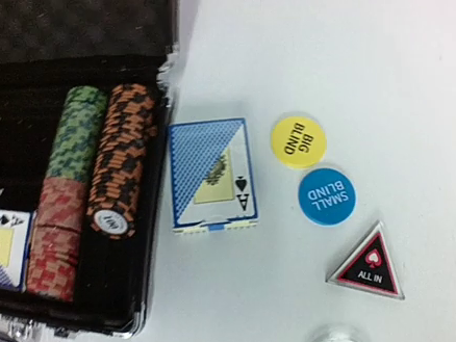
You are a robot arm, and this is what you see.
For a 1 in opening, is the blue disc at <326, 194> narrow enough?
No
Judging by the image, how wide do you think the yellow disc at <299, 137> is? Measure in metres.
0.049
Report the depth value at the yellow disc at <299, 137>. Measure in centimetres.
31.2
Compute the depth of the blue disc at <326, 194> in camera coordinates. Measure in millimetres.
300
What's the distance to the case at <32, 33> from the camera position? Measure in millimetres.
249
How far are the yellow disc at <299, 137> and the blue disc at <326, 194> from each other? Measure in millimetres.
57
